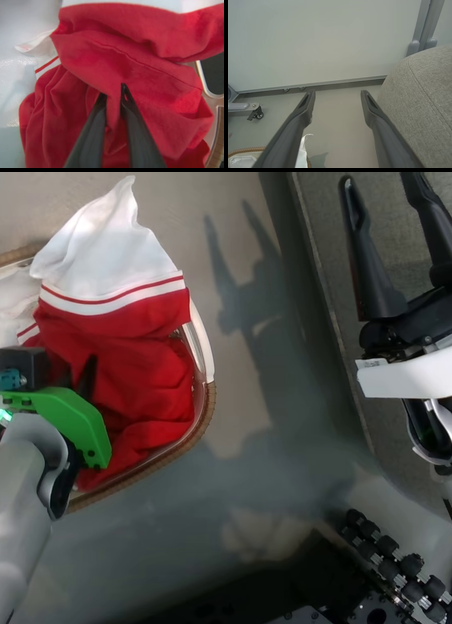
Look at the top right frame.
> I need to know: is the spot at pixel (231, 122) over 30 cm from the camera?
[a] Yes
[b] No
[a] Yes
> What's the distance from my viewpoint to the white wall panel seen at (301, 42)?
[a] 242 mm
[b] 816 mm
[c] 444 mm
[c] 444 mm
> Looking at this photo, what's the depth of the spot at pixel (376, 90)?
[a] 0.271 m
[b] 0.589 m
[b] 0.589 m
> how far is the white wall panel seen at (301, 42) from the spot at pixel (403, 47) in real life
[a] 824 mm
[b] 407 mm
[b] 407 mm
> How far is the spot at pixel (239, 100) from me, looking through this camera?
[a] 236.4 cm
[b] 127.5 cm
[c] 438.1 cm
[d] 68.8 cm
[d] 68.8 cm
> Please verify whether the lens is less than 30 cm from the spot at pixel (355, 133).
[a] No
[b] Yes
[a] No
